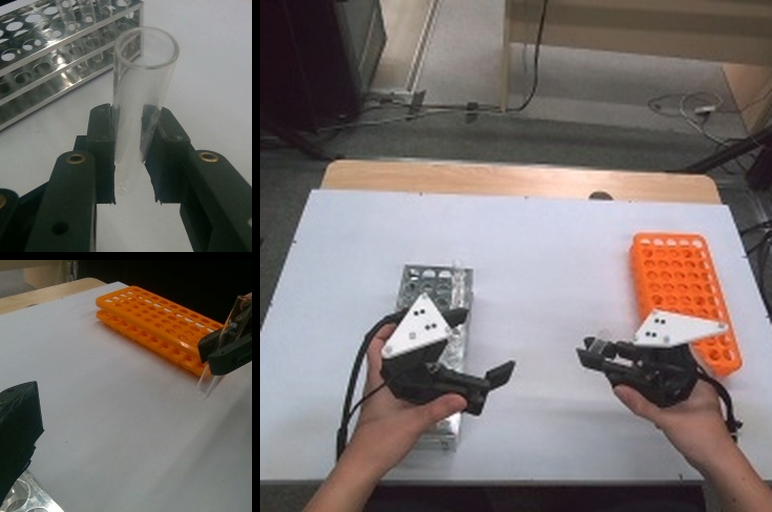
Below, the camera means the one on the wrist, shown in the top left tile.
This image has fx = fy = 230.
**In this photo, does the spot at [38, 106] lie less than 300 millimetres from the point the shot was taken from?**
Yes

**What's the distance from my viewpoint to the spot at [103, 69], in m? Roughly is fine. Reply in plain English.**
The camera sees the spot at [103, 69] at a depth of 0.29 metres.

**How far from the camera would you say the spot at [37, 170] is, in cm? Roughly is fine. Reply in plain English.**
Relative to the camera, the spot at [37, 170] sits at a depth of 22 centimetres.

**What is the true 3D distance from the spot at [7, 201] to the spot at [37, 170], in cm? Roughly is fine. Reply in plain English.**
The real-world distance between the spot at [7, 201] and the spot at [37, 170] is approximately 17 centimetres.

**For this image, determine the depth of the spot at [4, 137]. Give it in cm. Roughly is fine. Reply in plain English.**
From the viewpoint of this photo, the spot at [4, 137] is 24 centimetres away.

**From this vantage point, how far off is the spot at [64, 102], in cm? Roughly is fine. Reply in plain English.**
Looking through the camera, the spot at [64, 102] is about 27 centimetres away.

